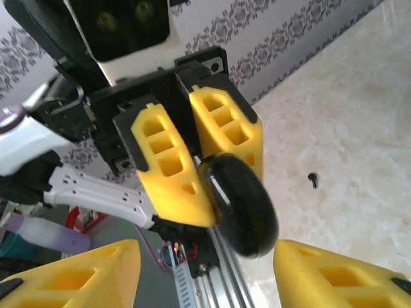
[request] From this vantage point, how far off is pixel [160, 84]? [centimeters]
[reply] 14.7 cm.
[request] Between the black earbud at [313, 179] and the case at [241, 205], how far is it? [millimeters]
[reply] 453 mm.
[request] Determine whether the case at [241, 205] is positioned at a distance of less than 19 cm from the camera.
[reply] Yes.
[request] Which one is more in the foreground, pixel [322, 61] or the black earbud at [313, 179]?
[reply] The black earbud at [313, 179].
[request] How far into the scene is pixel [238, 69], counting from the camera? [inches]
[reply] 28.8 in.
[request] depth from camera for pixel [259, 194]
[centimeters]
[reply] 9.7 cm.
